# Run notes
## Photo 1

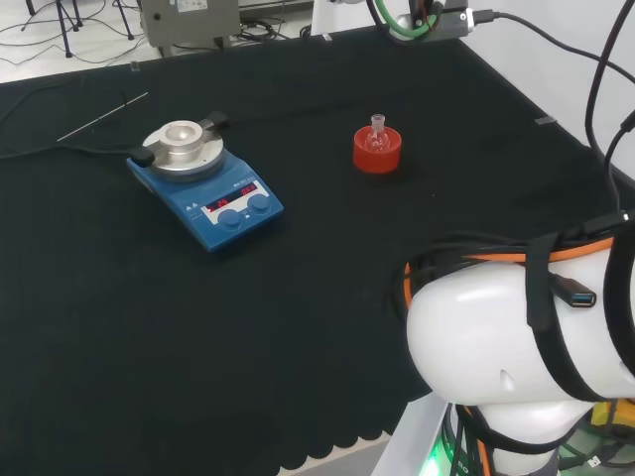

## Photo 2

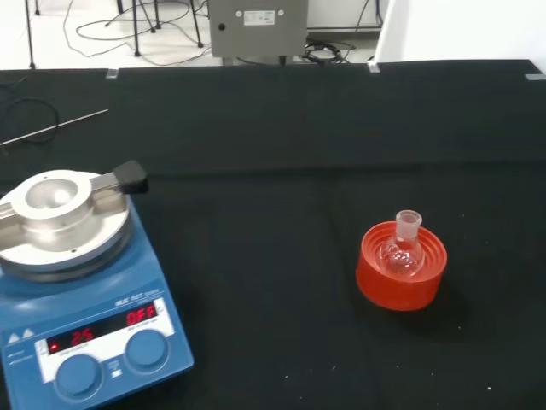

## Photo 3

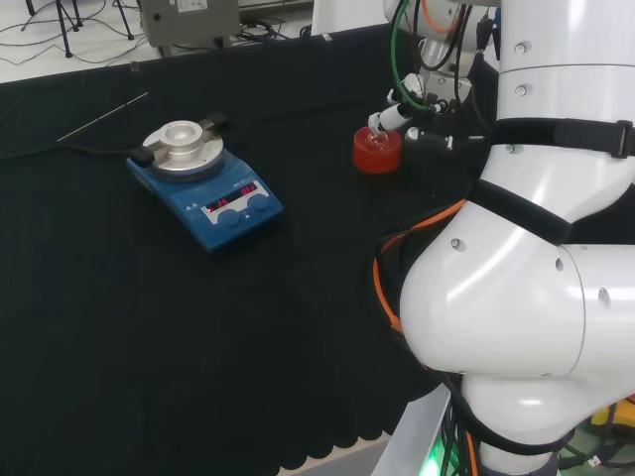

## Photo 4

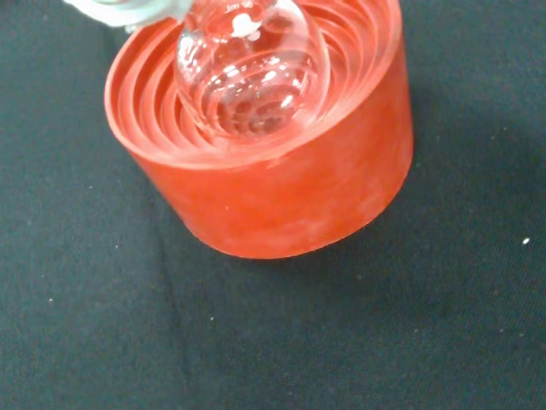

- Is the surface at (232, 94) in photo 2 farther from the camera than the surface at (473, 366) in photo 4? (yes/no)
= Yes.
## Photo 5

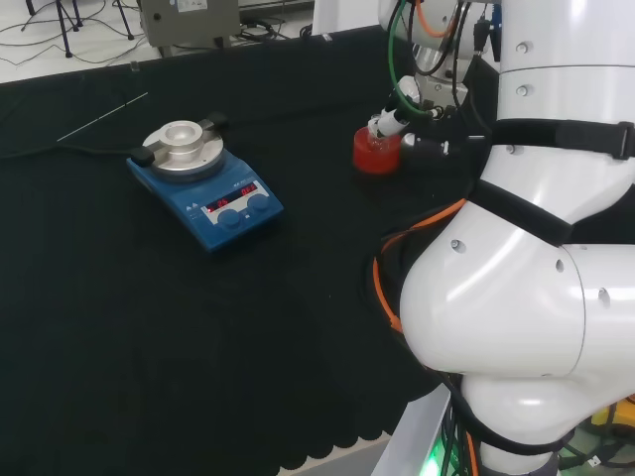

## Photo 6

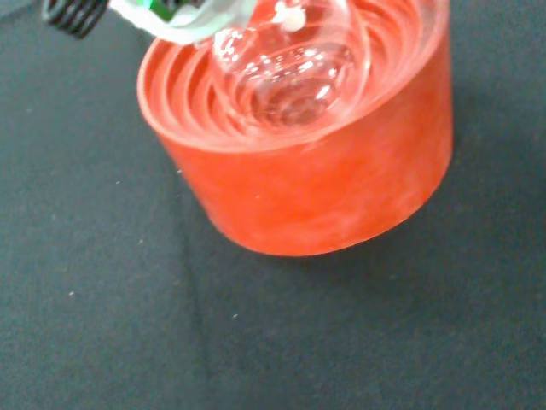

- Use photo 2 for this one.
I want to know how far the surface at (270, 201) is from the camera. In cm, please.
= 72
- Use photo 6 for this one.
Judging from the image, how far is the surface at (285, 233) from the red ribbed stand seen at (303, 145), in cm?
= 4
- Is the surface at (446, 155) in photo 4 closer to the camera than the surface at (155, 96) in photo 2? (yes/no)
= Yes.
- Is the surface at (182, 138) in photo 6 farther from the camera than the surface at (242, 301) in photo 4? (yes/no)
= No.
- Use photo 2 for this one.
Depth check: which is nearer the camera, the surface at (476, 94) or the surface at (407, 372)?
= surface at (407, 372)
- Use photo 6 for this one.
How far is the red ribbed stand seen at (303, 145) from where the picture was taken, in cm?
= 13
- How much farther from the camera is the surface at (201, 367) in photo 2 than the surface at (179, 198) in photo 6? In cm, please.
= 33
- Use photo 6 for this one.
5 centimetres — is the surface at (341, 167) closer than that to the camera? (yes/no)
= No.
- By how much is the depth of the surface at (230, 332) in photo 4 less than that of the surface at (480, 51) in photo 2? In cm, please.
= 110
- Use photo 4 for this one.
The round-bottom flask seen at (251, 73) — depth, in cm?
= 16
